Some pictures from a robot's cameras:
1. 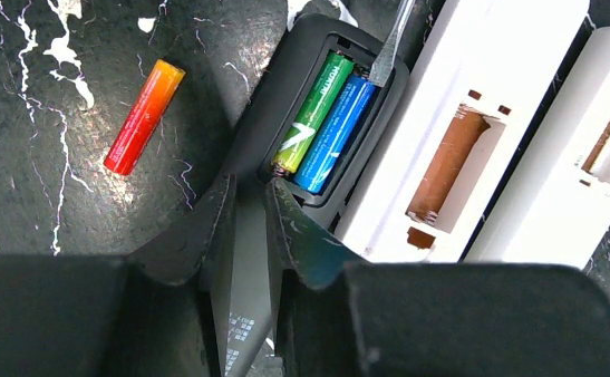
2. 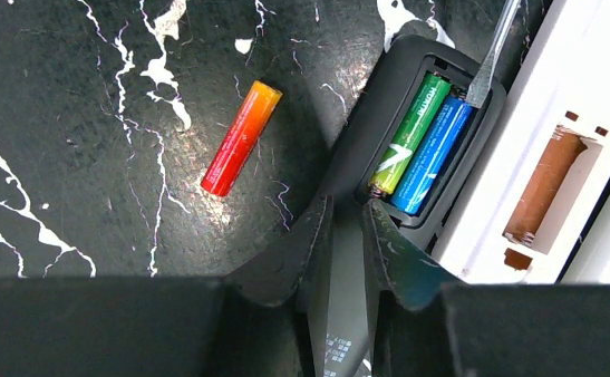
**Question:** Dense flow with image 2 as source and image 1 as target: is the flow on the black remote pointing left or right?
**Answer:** left

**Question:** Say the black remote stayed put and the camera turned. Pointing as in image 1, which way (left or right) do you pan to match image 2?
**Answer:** left

